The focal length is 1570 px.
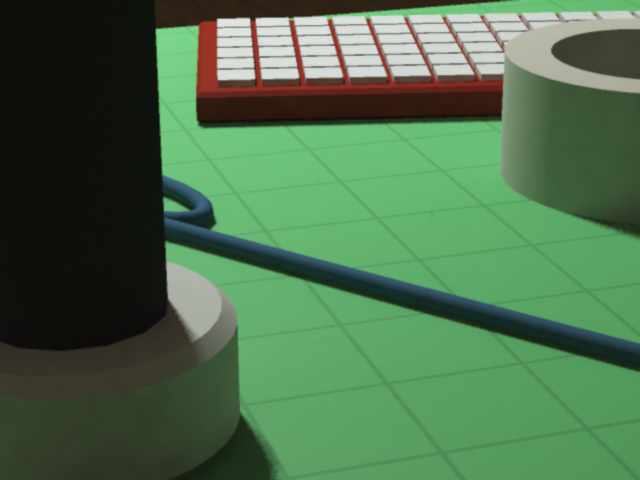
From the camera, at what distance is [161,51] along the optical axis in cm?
78.4

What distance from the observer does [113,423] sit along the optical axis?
371mm

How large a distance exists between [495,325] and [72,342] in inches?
5.76

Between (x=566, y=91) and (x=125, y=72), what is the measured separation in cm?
23.1

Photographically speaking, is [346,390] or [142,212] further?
[346,390]

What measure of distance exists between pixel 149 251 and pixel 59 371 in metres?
0.04

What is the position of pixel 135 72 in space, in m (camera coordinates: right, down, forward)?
(-0.043, -0.039, 0.367)

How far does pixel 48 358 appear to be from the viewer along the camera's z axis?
377mm

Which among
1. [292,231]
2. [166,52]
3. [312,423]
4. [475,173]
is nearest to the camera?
[312,423]

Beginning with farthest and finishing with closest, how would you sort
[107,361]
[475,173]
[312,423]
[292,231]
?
[475,173] → [292,231] → [312,423] → [107,361]

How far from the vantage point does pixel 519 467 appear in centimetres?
39.7

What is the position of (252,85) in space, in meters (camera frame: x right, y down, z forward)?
(-0.029, -0.067, 0.674)

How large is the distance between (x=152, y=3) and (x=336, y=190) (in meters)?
0.23

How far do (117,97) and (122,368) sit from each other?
0.06 meters

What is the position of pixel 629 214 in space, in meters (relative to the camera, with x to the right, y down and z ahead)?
(0.110, -0.009, 0.556)

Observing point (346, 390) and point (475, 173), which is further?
point (475, 173)

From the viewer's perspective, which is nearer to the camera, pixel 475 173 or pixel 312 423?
pixel 312 423

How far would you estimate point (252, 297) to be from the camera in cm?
49.8

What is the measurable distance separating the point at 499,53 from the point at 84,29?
383 mm

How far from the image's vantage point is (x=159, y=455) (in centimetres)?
38.1

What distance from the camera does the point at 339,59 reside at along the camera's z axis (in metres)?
0.71

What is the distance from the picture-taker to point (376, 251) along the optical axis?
533 millimetres

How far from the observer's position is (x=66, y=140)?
362 mm
